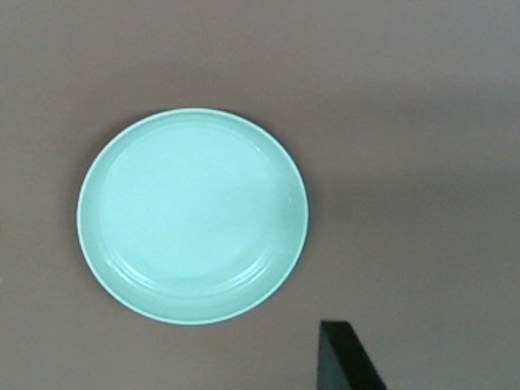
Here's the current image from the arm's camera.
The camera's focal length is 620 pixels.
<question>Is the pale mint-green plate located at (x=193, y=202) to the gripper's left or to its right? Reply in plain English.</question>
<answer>The lateral correction needed for the pale mint-green plate is to the right.</answer>
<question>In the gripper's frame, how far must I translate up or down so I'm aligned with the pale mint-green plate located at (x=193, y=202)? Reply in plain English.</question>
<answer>The TCP, moving up or down in the end effector's frame to center on the pale mint-green plate located at (x=193, y=202), needs to go 6.7 cm down.</answer>
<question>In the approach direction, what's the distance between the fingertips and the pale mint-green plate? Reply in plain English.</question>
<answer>Projected onto the approach axis, the distance from the fingertips to the pale mint-green plate comes to 38.0 cm.</answer>
